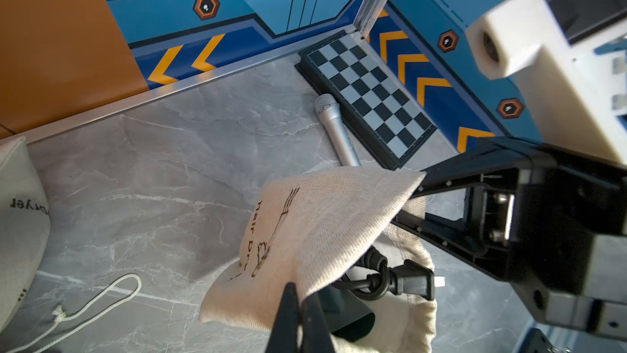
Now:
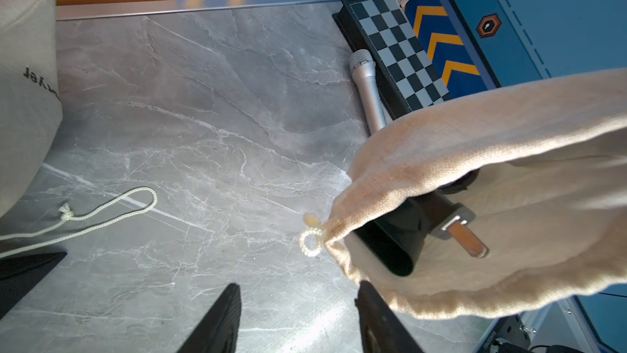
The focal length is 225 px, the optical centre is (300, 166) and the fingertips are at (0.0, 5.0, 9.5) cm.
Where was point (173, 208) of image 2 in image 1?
[157, 288]
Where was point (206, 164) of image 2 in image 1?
[185, 238]
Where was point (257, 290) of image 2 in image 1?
out of view
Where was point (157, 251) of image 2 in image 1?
[145, 335]
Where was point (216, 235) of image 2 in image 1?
[200, 308]
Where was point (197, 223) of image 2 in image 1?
[181, 300]
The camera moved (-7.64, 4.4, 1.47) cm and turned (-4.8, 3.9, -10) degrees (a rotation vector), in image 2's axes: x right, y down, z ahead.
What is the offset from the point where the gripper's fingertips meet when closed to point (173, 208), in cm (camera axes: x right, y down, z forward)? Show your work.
Same point in image 1: (157, 288)
Lens distortion: small
Corrected for the turn = (157, 288) rotated by (4.8, -3.9, 10) degrees = (122, 242)
Disparity in x = 122 − 173 = -51 px
Pixels from centre = 122 − 300 = -178 px
Depth = (focal length × move right − pixels from centre × move ahead) ÷ disparity = (225 × (-7.64) − (-178) × 1.47) ÷ (-51) = (-1719 − (-261.66)) ÷ (-51) = -1457.34 ÷ (-51) = 28.6 cm
Right of the camera ≈ -16.1 cm
Down from the camera ≈ 4.9 cm
From the fingertips = (right, down, depth) − fingertips = (-16.1, 4.9, 28.6) − (0.0, 5.0, 9.5) = (-16.1, -0.1, 19.1) cm
Between the fingers? no
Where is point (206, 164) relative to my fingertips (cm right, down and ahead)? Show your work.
Same point in image 1: (185, 238)
Lens distortion: small
Corrected for the turn = (185, 238) rotated by (4.8, -3.9, 10) degrees = (158, 198)
Disparity in x = 158 − 206 = -48 px
Pixels from centre = 158 − 300 = -142 px
Depth = (focal length × move right − pixels from centre × move ahead) ÷ disparity = (225 × (-7.64) − (-142) × 1.47) ÷ (-48) = (-1719 − (-208.74)) ÷ (-48) = -1510.26 ÷ (-48) = 31.5 cm
Right of the camera = (x − centre x) × depth ÷ focal length = (206 − 300) × 31.5 ÷ 225 = -13.2 cm
Down from the camera = (y − centre y) × depth ÷ focal length = (164 − 166) × 31.5 ÷ 225 = -0.3 cm
From the fingertips = (right, down, depth) − fingertips = (-13.2, -0.3, 31.5) − (0.0, 5.0, 9.5) = (-13.2, -5.3, 22.0) cm
Between the fingers? no
